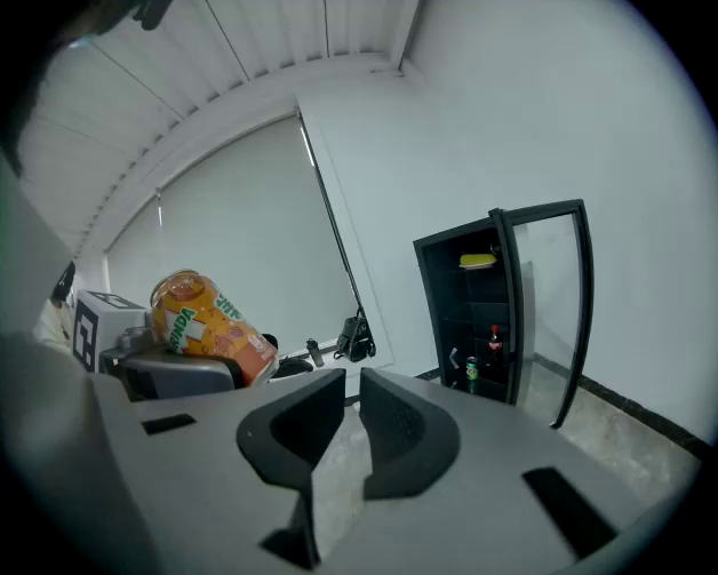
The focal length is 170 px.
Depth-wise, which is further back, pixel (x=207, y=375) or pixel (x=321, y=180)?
pixel (x=321, y=180)
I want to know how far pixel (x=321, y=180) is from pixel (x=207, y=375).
130.3 cm
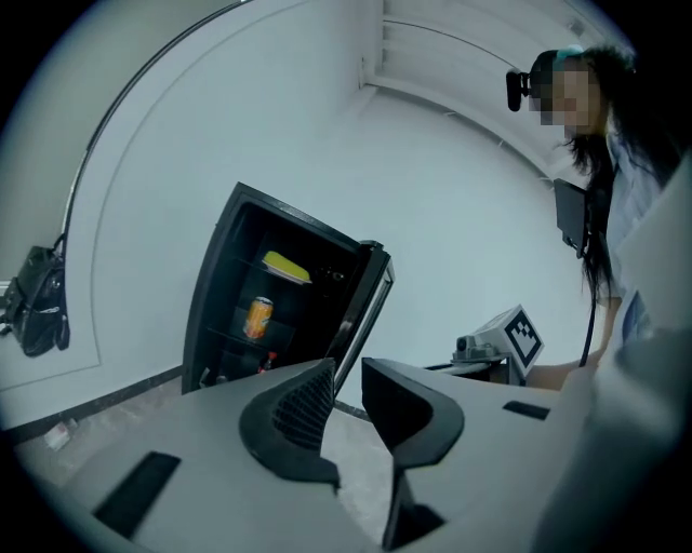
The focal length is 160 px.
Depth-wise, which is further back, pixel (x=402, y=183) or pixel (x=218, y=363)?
pixel (x=402, y=183)
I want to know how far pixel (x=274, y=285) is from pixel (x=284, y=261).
16.6 cm
